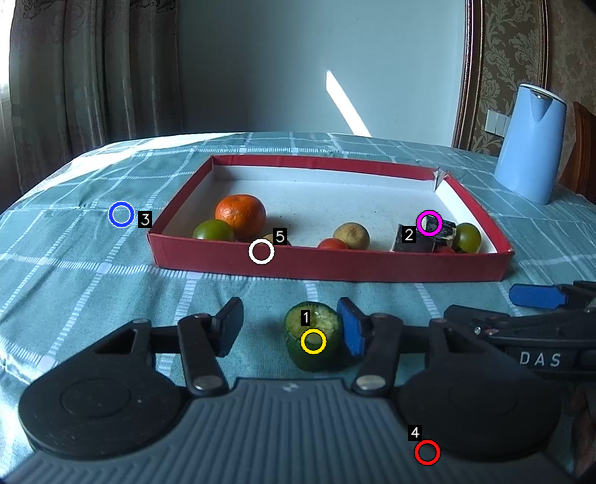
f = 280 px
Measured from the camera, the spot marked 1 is 5 in away.
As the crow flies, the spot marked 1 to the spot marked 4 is 3 in.
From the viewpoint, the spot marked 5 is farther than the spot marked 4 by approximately 6 in.
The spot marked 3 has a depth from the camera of 11 in.
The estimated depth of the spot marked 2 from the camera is 9 in.
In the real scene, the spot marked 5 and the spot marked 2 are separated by 6 in, point to point.
